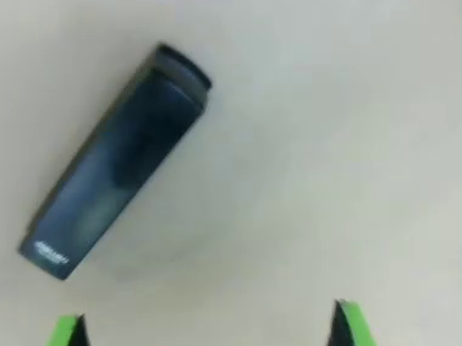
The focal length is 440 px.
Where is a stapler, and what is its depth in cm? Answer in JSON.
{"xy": [116, 160], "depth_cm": 17.7}
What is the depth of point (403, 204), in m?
0.240
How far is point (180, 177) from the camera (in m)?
0.230
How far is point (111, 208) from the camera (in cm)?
18.8
